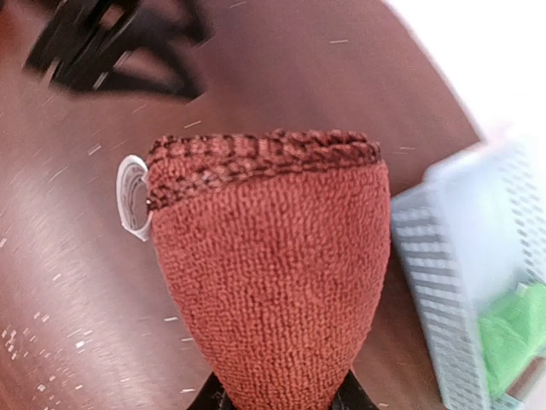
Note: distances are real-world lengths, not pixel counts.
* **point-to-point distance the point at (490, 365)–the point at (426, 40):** 42.8cm
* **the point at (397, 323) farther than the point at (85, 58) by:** 15.6cm
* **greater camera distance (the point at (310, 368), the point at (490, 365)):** the point at (490, 365)
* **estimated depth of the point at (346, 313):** 6.5cm
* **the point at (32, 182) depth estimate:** 20.1cm
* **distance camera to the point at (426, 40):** 34.0cm
